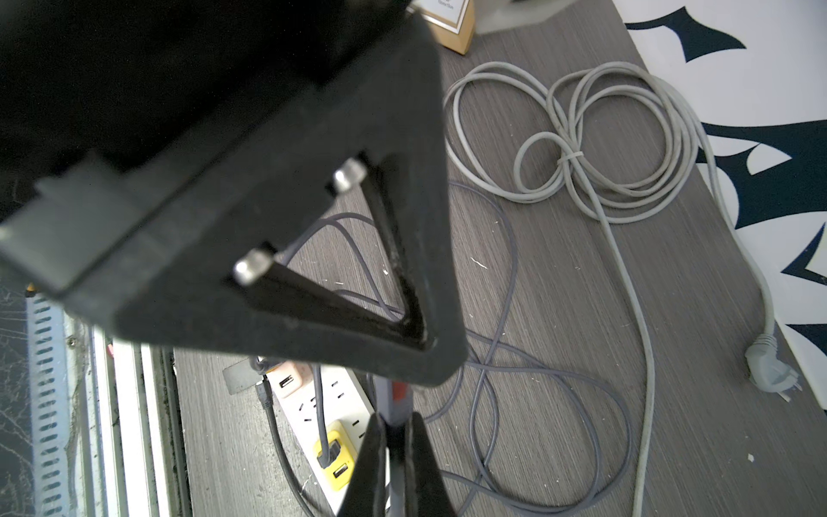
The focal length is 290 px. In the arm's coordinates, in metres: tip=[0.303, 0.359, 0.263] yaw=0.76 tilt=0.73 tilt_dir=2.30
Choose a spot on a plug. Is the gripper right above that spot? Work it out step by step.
Plug: pixel (394, 403)
Where the gripper would land: (393, 370)
Gap right in the picture ≈ -0.002 m
Gap up in the picture ≈ 0.009 m (measured parallel to the ground, though from here the point appears below the landing spot)
Picture right, in the arm's axes = (cos(yaw), sin(yaw)) = (cos(0.76), sin(0.76)) = (0.725, 0.689)
Picture up, in the arm's axes = (-sin(yaw), cos(yaw)) = (-0.689, 0.725)
Move = gap right × picture right + gap up × picture up = -0.002 × (0.725, 0.689) + 0.009 × (-0.689, 0.725) = (-0.008, 0.005) m
Goal = tip + move = (0.303, 0.359) + (-0.008, 0.005) = (0.295, 0.364) m
Distance to move = √((-0.008)² + 0.005²) = 0.009 m
Lined up (within 0.02 m)? 0.009 < 0.02, so yes
